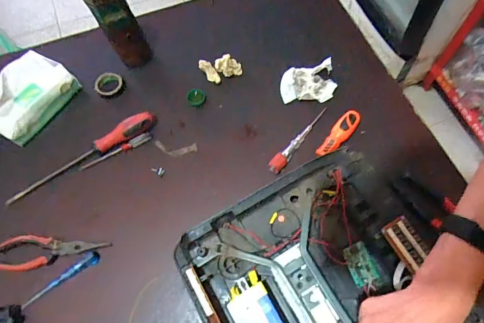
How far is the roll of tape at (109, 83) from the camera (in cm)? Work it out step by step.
Edges: (94, 85), (124, 85)
Physical size across the view: about 5.6 cm
Size in the image = 124 - 94 = 30 px
Focal length: about 350 px
Depth = focal length * physical size / size in the image = 350 * 5.6 / 30 = 65.3 cm
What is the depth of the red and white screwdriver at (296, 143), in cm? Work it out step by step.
Edges: (326, 107), (270, 171)
Physical size across the view: about 14.8 cm
Size in the image = sqrt((326 - 270)^2 + (171 - 107)^2) = 85 px
Depth = focal length * physical size / size in the image = 350 * 14.8 / 85 = 60.9 cm
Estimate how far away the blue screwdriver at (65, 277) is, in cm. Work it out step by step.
Edges: (21, 306), (100, 256)
Physical size across the view: about 13.5 cm
Size in the image = sqrt((100 - 21)^2 + (306 - 256)^2) = 93 px
Depth = focal length * physical size / size in the image = 350 * 13.5 / 93 = 50.8 cm
